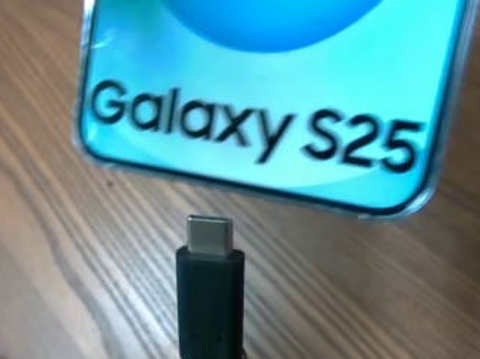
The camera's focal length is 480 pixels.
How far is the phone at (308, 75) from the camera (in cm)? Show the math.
Physical size ≈ 6.9 cm
Edges: (80, 57), (456, 88)
Size in pixels = √((456 - 80)² + (88 - 57)²) = 377 px
Depth = focal length × physical size / size in pixels = 480 × 6.9 / 377 = 8.8 cm
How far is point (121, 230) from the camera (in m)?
0.300
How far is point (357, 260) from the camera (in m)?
0.216
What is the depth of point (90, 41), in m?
0.094
